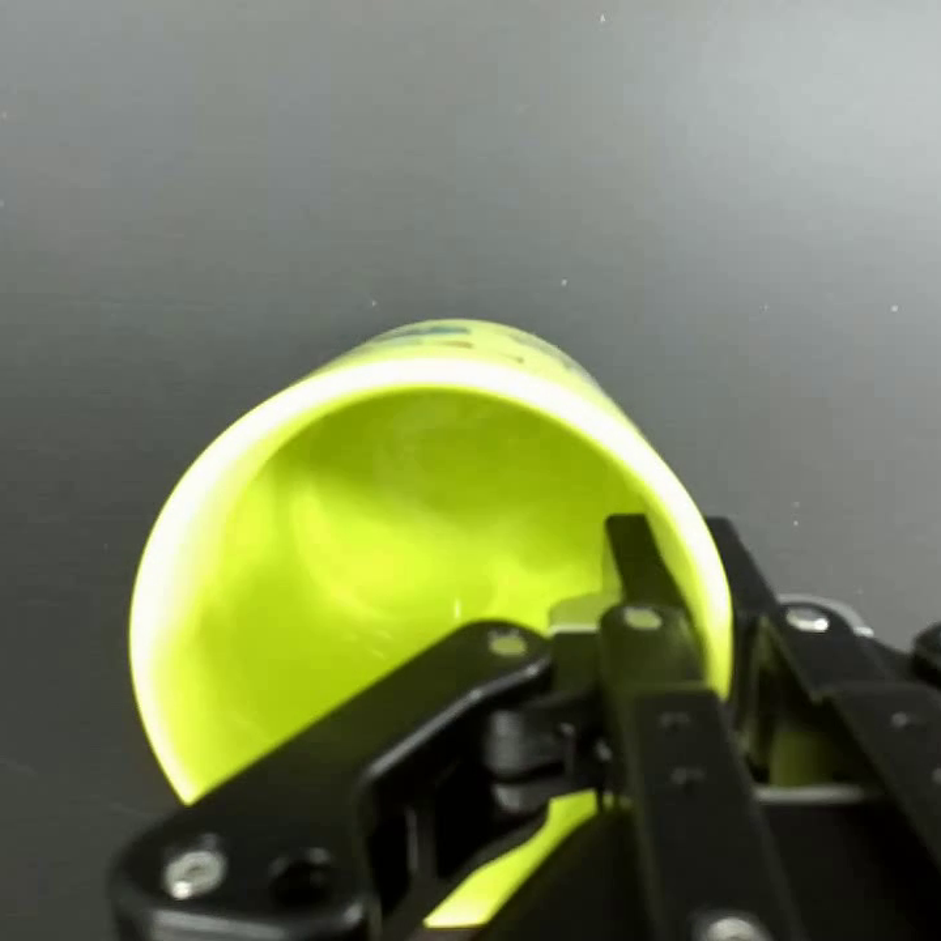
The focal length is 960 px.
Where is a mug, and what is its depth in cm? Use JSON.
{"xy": [395, 522], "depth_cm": 21.6}
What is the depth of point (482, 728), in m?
0.113
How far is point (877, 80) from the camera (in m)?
0.232
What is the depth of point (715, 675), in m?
0.135
